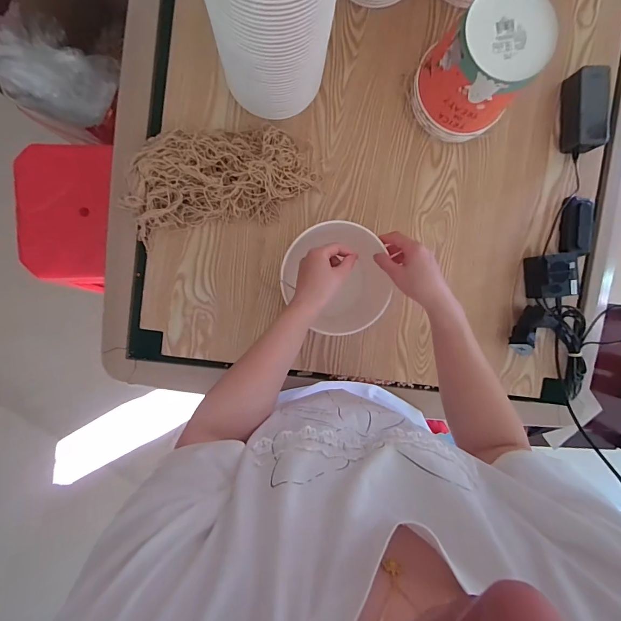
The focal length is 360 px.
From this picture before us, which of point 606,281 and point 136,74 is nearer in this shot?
point 136,74

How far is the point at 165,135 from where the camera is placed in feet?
1.894

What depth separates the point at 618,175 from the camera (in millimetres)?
691

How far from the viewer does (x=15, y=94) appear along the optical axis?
0.783 metres

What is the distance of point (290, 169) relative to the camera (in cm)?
59.6

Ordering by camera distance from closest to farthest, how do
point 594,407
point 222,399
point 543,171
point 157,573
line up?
1. point 157,573
2. point 222,399
3. point 543,171
4. point 594,407

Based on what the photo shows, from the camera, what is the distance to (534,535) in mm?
278

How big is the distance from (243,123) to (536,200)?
0.552m

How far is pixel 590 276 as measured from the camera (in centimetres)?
70.3

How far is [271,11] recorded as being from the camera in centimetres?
39.4

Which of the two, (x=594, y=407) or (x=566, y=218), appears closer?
(x=566, y=218)

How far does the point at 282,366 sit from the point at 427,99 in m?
0.501

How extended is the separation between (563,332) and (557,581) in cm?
56.3

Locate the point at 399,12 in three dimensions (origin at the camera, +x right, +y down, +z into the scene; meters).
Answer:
(0.156, -0.522, 0.633)

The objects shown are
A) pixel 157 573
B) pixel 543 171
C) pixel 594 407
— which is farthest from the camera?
pixel 594 407

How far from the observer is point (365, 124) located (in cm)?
64.1

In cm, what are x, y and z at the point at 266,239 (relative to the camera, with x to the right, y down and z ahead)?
(-7.7, -12.5, 63.9)

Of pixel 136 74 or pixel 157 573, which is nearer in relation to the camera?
pixel 157 573

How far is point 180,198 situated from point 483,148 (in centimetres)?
54.4

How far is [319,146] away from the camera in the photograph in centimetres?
63.6

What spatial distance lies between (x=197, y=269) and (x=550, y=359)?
67.6 cm

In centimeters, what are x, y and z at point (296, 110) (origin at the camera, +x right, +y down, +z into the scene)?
(-2.2, -32.6, 59.1)

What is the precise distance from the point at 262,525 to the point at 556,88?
0.838 m
